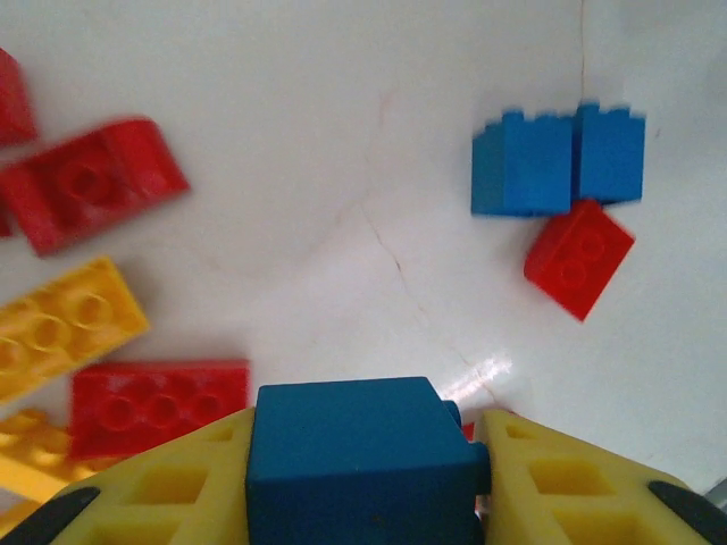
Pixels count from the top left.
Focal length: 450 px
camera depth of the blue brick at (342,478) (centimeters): 6.8
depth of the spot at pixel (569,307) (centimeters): 19.9
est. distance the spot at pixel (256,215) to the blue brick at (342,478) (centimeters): 14.5
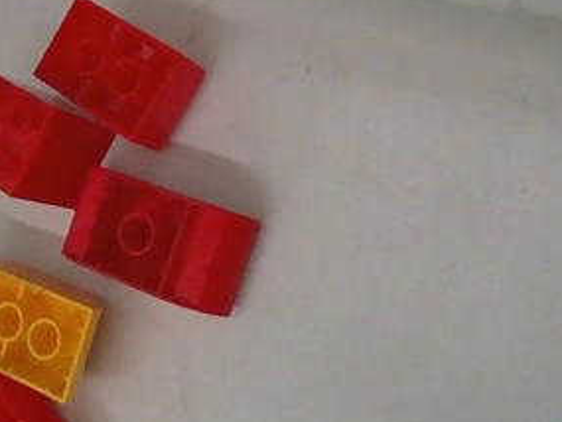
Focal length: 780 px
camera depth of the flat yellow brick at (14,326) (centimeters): 24.9
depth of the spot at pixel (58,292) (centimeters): 24.5
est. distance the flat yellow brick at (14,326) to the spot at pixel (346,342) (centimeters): 10.8
